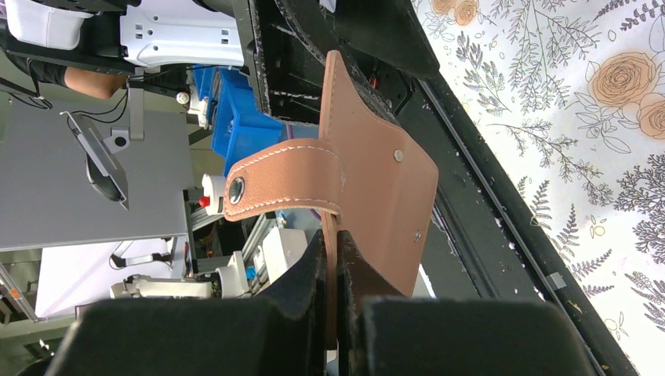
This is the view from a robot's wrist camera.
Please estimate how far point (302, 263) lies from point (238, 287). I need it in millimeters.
937mm.
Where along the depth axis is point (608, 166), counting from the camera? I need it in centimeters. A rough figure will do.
26cm.
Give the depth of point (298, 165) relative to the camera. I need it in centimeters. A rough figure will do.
12cm.
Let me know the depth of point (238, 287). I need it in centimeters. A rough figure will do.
96cm.
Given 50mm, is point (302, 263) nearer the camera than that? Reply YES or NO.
NO.
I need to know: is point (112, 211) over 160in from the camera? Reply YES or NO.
NO.
